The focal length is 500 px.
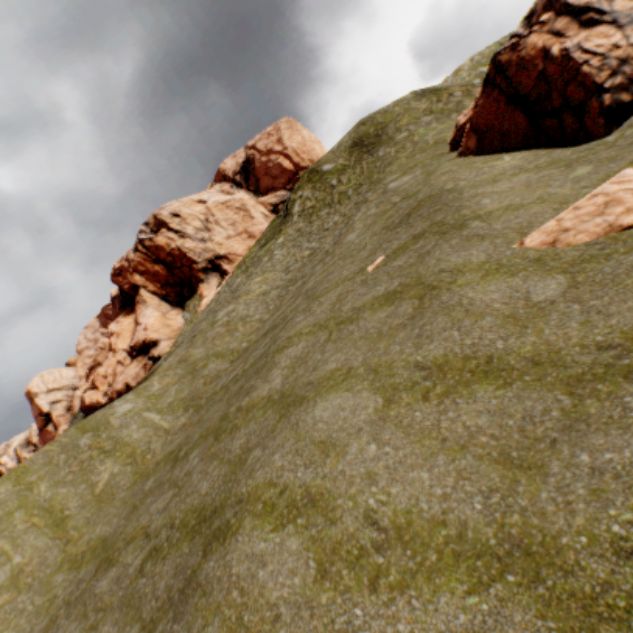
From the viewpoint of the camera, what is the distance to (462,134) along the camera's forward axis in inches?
989

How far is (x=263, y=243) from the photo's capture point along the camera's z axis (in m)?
42.6

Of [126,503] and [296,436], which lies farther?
[126,503]

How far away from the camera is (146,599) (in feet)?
32.6

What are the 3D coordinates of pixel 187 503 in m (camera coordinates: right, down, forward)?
(-3.08, 4.28, 12.04)

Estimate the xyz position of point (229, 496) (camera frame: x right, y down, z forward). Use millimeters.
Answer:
(-1817, 3569, 10445)

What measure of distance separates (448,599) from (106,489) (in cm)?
1535

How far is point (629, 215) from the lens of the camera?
10.2 meters

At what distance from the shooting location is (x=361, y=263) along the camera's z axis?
61.6 ft

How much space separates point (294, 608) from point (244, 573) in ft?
4.01

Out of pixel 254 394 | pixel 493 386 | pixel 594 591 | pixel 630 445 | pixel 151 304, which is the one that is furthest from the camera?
pixel 151 304

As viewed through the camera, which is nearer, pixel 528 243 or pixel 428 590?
pixel 428 590

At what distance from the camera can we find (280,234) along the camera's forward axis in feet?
132

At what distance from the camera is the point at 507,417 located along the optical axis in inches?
312

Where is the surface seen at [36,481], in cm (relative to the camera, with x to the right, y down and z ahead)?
(-1083, 623, 1920)

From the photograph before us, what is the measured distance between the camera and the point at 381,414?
942 cm

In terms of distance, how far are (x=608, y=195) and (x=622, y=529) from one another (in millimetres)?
7961

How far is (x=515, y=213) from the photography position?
13.4m

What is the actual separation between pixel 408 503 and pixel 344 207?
28704 millimetres

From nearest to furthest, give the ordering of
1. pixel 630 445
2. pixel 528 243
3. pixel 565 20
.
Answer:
1. pixel 630 445
2. pixel 528 243
3. pixel 565 20

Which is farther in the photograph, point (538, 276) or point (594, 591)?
point (538, 276)

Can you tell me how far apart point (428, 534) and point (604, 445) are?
2419 mm

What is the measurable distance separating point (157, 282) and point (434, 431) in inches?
1731
